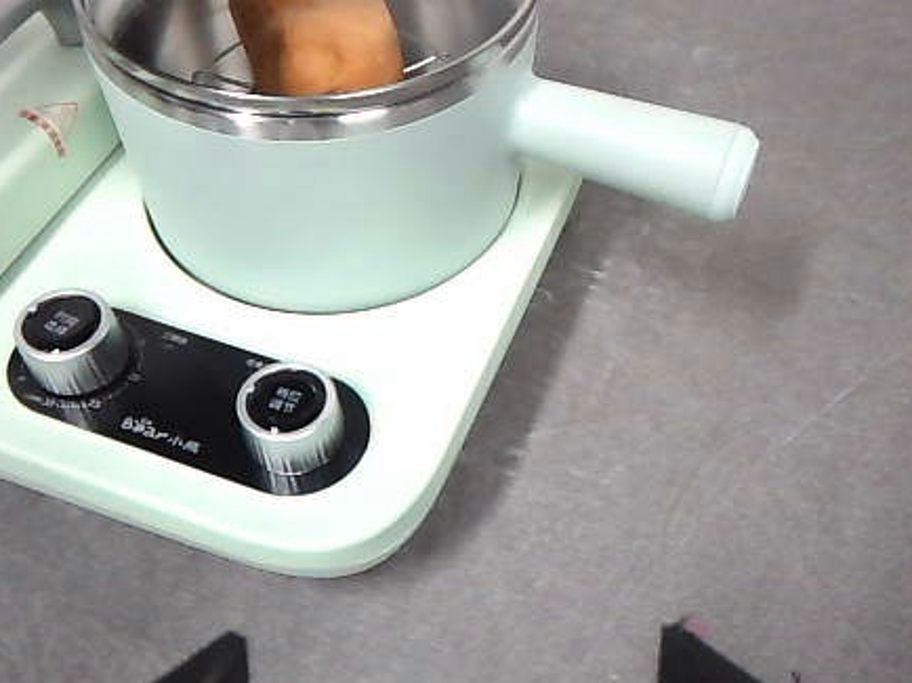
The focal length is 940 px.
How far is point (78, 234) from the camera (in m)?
0.375
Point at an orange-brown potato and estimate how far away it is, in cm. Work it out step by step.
Location: (316, 28)
Endpoints: (232, 14), (391, 14)
Span in pixels = 391 − 232 = 159 px
Actual span ≈ 5.9 cm
Depth = focal length × actual span / span in pixels = 940 × 5.9 / 159 = 34.9 cm
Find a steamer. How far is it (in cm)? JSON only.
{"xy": [328, 194], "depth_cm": 30.7}
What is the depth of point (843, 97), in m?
0.509
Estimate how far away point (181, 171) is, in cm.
31.2
